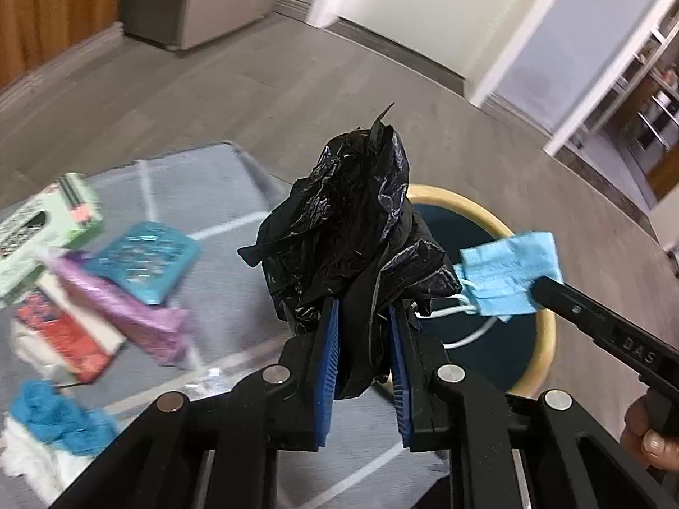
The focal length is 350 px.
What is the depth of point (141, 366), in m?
0.205
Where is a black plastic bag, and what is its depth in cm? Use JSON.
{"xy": [347, 235], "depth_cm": 12.2}
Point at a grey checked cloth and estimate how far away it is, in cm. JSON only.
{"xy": [341, 493], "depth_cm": 20.0}
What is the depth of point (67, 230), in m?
0.216
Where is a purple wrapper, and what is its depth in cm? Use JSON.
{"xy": [157, 329], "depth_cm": 18.6}
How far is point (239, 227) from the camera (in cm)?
30.7
